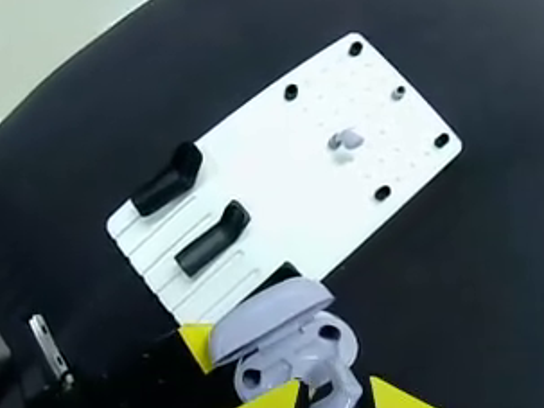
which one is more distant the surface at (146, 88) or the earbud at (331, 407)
The surface at (146, 88)
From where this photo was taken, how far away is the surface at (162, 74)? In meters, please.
0.347 meters
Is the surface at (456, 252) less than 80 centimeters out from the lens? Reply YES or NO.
YES
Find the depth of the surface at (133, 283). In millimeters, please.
305 millimeters
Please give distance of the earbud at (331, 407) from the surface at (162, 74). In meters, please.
0.334 meters
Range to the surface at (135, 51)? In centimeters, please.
35.4 centimeters
